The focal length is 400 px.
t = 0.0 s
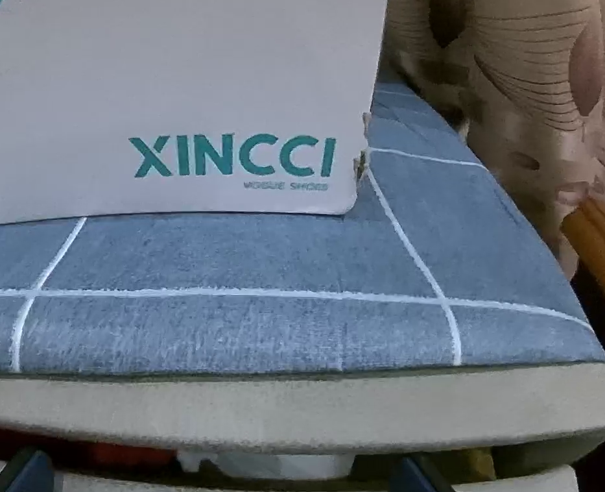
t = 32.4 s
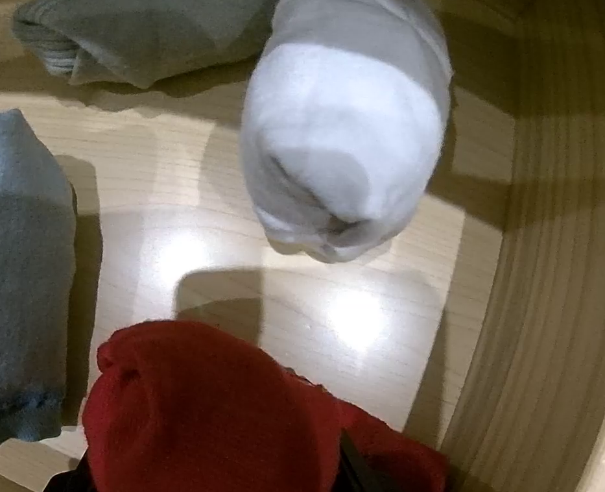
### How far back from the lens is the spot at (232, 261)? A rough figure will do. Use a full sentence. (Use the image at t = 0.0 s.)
The spot at (232, 261) appears at a camera distance of 119 mm.

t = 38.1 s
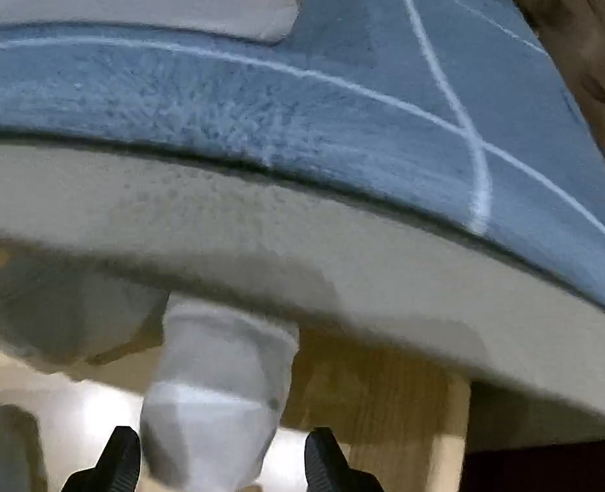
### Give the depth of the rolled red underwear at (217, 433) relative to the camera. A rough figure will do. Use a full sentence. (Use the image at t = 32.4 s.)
Along the camera's viewing axis, the rolled red underwear at (217, 433) is 78 mm out.

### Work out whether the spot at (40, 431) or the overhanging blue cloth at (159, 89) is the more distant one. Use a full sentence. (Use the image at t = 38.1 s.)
As for the spot at (40, 431) and the overhanging blue cloth at (159, 89), the farther away is the spot at (40, 431).

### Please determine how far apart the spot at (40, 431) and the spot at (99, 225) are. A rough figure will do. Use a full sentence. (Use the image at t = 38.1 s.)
From the spot at (40, 431) to the spot at (99, 225) it is 144 mm.

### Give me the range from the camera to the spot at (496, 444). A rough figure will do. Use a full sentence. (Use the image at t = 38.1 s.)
The picture puts the spot at (496, 444) at a depth of 137 mm.

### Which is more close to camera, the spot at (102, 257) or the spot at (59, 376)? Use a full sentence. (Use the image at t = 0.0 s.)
Depth-wise, of the spot at (102, 257) and the spot at (59, 376), the nearer is the spot at (59, 376).

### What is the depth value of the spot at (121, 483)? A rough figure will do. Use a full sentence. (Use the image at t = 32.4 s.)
Along the camera's viewing axis, the spot at (121, 483) is 67 mm out.

